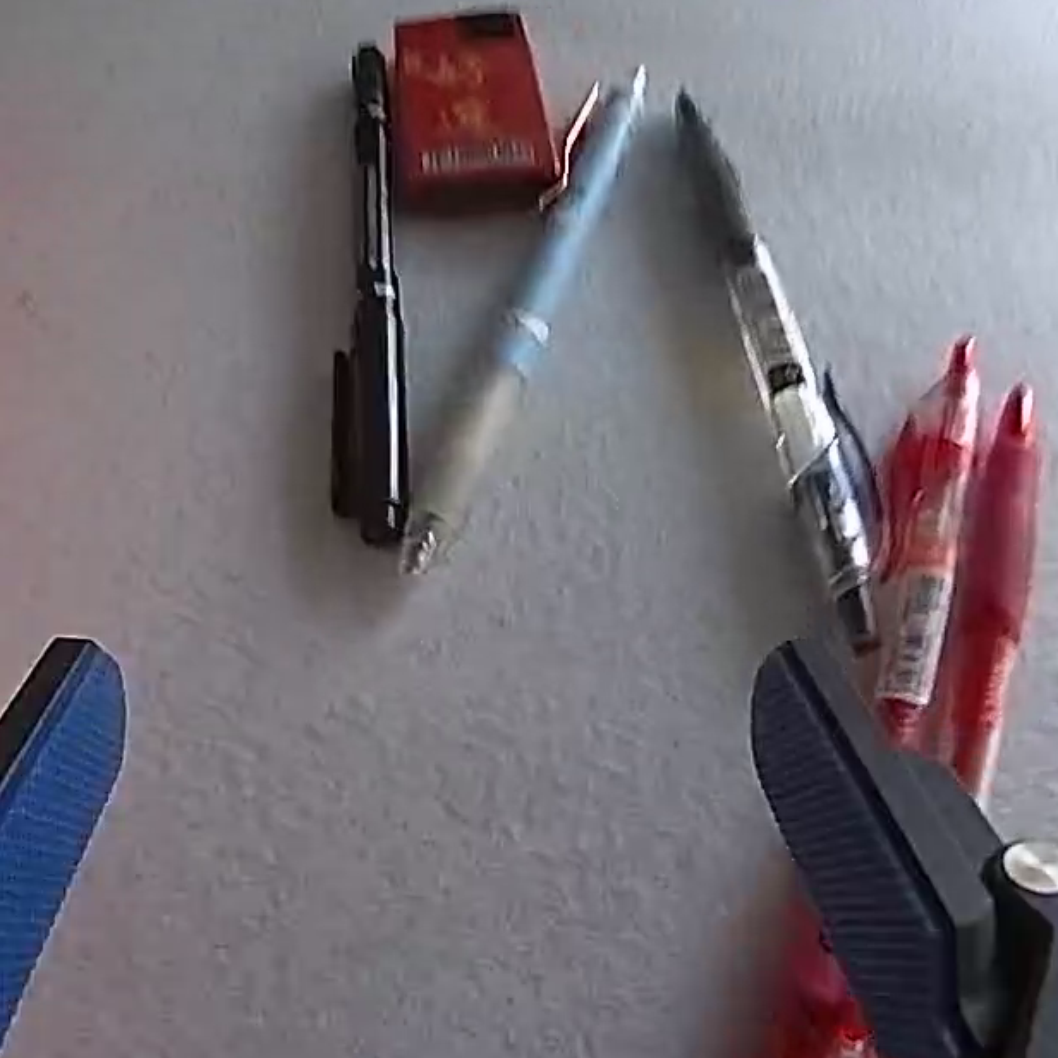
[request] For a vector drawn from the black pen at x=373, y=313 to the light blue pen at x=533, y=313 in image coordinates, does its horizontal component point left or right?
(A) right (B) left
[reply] A
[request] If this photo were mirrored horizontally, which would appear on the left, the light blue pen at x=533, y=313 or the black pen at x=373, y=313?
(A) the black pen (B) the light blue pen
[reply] B
